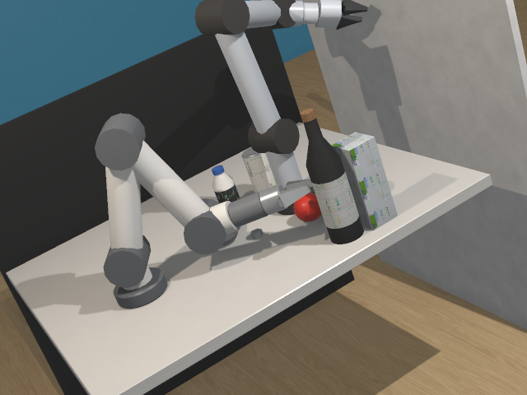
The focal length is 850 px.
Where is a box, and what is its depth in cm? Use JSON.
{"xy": [366, 179], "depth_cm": 181.2}
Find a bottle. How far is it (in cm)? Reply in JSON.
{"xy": [330, 184], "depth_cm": 177.9}
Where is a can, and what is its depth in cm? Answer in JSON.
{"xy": [258, 169], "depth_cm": 217.2}
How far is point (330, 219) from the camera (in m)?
1.819
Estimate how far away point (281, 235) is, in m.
1.974
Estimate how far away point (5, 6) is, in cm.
486.5
